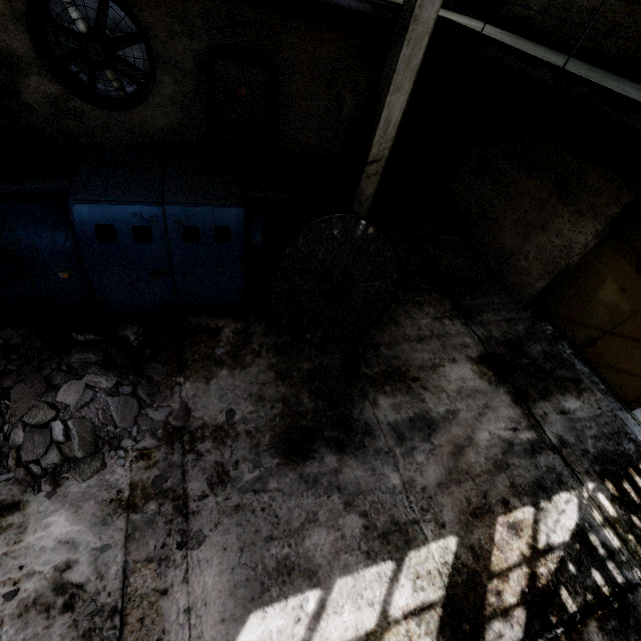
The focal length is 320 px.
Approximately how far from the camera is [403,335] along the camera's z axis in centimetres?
614

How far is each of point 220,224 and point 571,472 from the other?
6513mm

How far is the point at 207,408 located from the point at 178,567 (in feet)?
5.78

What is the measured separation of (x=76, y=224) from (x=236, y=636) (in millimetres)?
4881

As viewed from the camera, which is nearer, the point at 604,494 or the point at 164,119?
the point at 604,494

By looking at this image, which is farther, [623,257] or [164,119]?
[164,119]

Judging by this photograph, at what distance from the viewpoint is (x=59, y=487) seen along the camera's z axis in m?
3.56

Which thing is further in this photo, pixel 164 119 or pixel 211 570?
pixel 164 119

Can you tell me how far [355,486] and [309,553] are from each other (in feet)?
3.06

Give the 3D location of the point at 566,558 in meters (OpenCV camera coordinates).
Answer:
(3.20, 3.10, 4.17)

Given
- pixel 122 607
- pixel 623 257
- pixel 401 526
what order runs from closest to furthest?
pixel 122 607
pixel 401 526
pixel 623 257

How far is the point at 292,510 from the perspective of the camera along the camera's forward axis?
3.88m

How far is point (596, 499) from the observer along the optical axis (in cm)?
479

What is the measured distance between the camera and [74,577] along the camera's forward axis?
123 inches

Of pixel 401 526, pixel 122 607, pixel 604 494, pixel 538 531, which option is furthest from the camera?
pixel 604 494

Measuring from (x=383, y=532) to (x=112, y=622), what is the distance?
9.43ft

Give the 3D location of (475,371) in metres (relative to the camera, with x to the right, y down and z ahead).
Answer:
(2.86, 0.94, 5.93)

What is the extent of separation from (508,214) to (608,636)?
7.49 meters

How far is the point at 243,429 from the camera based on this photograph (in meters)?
4.38

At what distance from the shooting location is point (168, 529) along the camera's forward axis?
352 centimetres

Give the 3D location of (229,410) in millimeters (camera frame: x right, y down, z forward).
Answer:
(-1269, 1255, 4488)

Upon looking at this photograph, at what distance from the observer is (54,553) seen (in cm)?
321

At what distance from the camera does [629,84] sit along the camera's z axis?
15.0 feet
